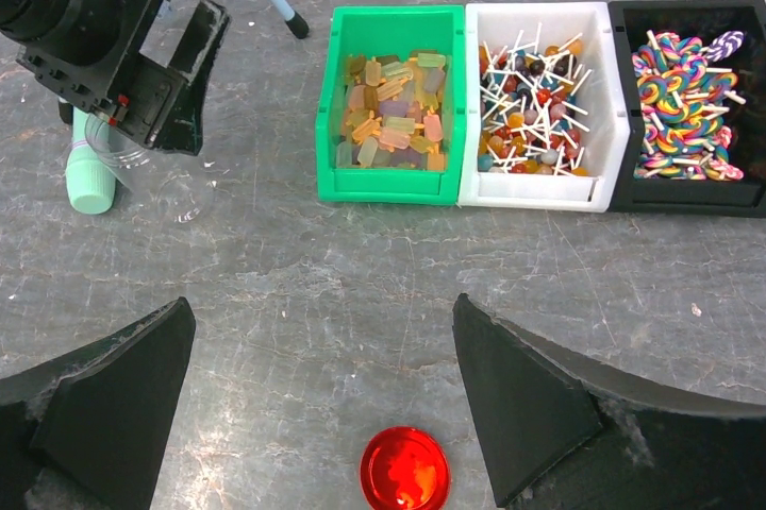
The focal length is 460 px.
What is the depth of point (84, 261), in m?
0.444
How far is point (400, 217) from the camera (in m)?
0.424
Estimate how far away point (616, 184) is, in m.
0.361
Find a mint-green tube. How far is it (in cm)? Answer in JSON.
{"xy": [88, 175], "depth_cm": 43.3}
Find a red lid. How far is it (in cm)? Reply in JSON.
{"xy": [405, 477], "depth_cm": 33.3}
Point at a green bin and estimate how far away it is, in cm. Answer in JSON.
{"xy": [373, 31], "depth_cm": 43.9}
